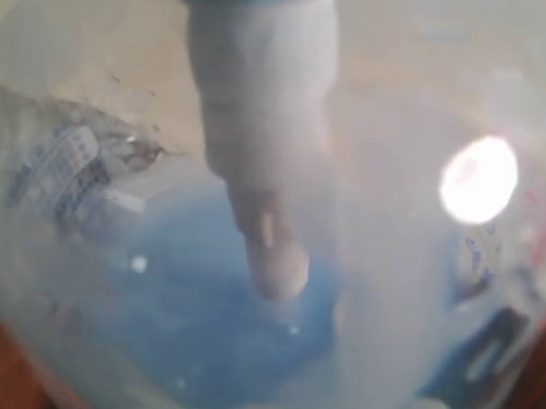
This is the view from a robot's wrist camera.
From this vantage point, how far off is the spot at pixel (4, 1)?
385 mm

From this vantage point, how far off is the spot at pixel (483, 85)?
364 mm

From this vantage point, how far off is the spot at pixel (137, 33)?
331 mm

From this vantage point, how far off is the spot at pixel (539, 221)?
312 mm

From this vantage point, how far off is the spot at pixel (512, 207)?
307 mm

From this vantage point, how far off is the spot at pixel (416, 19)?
378 mm

